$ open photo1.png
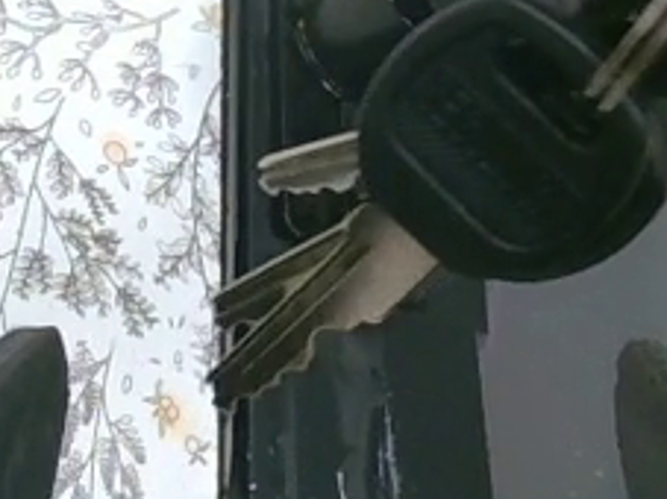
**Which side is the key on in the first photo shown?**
Right.

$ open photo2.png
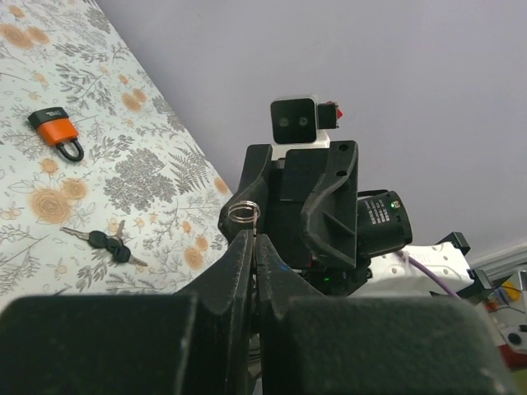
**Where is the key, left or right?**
Left.

